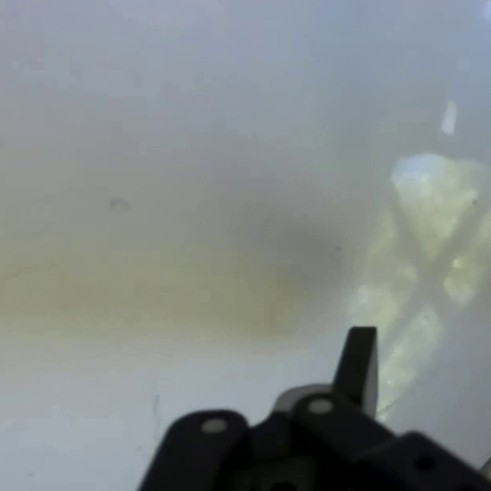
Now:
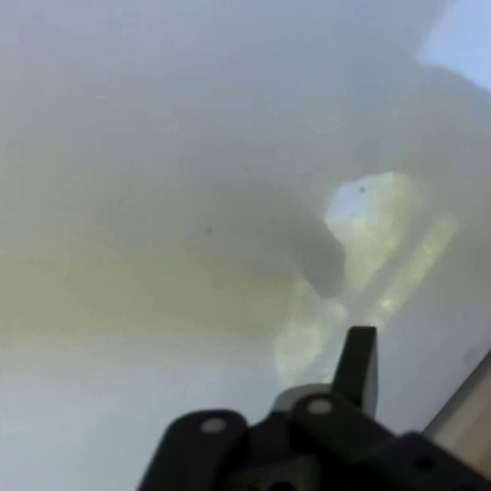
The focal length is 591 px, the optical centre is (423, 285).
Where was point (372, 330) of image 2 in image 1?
on the gripper
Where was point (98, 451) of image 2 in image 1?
hidden
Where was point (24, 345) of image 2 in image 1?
[183, 351]
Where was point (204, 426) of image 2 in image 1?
on the gripper
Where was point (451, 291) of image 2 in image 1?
out of view
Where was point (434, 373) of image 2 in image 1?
out of view
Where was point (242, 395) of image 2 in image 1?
hidden
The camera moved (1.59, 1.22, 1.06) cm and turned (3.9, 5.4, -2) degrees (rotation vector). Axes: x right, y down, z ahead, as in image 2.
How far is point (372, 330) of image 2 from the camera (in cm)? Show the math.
Match in image 1: it moves with the camera, so can't triangulate
Depth by eye ≈ 15.2 cm
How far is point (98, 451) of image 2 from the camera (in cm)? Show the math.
Match in image 1: hidden, so can't triangulate
Depth by eye ≈ 17.3 cm
